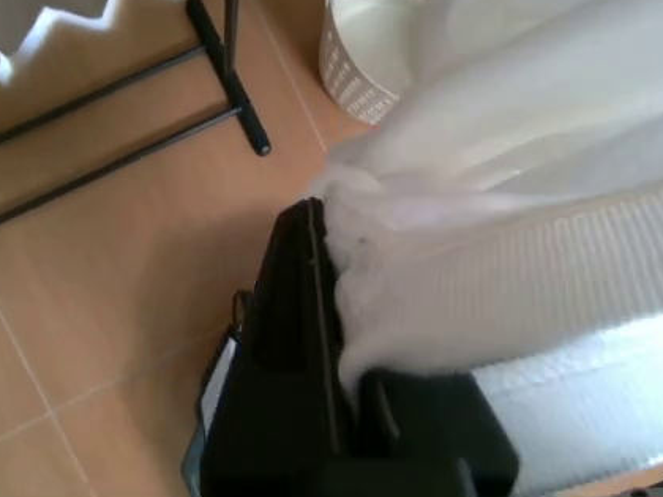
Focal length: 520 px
The distance between the lens and point column 291, row 190 is 125cm.
Measured in 3D, the distance from point column 63, row 319 to point column 131, row 190 is 33cm.
The range from the camera to point column 5, row 396 is 112cm.
In the real scene, point column 133, row 257 and point column 5, row 396 are separated by 42cm, point to point.
Looking through the camera, point column 150, row 0 is about 118cm away.
The estimated depth of point column 131, row 190 from the camera is 118cm.
